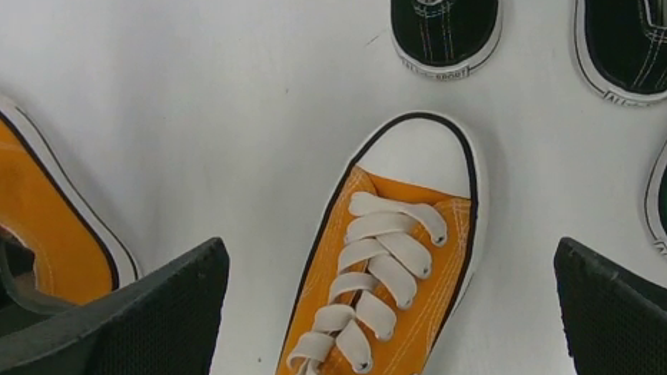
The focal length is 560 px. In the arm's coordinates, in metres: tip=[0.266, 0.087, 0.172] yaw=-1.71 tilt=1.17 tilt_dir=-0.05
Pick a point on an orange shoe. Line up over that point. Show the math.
Orange shoe: at (400, 241)
Where the gripper would land: (444, 291)
Offset right in the image ≈ -0.018 m
Offset up in the image ≈ 0.023 m
Image right, in the arm's axes = (cos(yaw), sin(yaw)) = (cos(-1.71), sin(-1.71)) = (-0.139, -0.990)
Image up, in the arm's axes = (-sin(yaw), cos(yaw)) = (0.990, -0.139)
Move = offset right × image right + offset up × image up = -0.018 × (-0.139, -0.990) + 0.023 × (0.990, -0.139) = (0.025, 0.015) m
Goal = tip + move = (0.266, 0.087) + (0.025, 0.015) = (0.291, 0.102) m
Distance to move = √(0.025² + 0.015²) = 0.029 m
Already lined up (within 0.02 m)? 0.029 ≥ 0.02, so no
